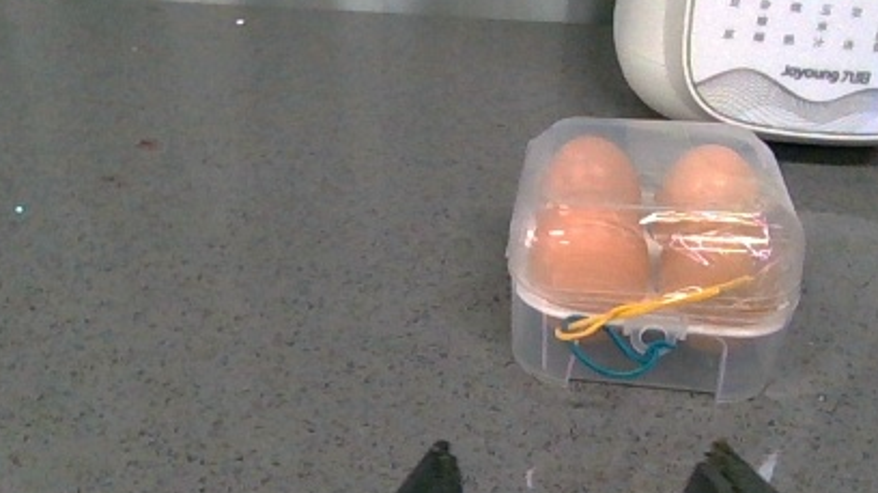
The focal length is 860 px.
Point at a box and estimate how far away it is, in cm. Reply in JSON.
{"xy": [657, 235], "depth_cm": 29.3}
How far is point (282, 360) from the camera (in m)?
0.311
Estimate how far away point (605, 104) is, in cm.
54.9
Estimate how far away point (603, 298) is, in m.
0.284
